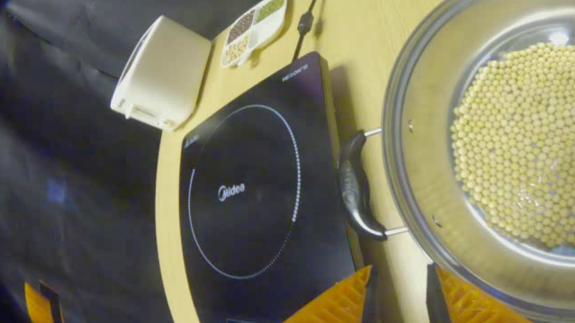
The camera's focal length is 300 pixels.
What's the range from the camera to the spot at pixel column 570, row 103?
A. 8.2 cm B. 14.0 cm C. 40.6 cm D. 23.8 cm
B. 14.0 cm
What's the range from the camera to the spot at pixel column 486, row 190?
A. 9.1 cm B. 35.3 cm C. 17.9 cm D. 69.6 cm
C. 17.9 cm
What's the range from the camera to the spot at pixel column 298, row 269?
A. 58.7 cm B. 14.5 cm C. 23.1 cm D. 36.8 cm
C. 23.1 cm
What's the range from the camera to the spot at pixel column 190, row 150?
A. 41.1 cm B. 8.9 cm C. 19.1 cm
A. 41.1 cm
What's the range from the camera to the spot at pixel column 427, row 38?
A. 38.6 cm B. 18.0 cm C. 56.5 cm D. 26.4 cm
B. 18.0 cm
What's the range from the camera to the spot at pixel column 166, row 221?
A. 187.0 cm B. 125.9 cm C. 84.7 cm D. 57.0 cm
D. 57.0 cm
